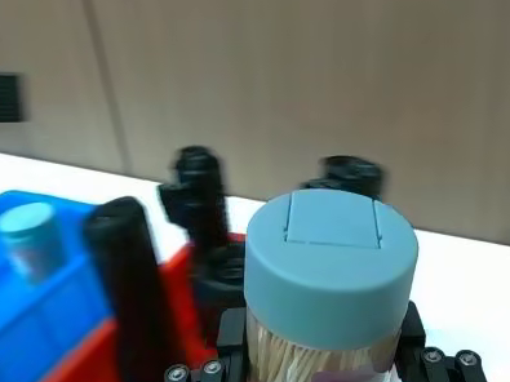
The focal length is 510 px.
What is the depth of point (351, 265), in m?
0.124
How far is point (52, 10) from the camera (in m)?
0.634
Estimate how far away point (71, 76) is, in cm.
67.1
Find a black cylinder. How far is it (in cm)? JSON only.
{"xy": [116, 231], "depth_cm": 29.8}
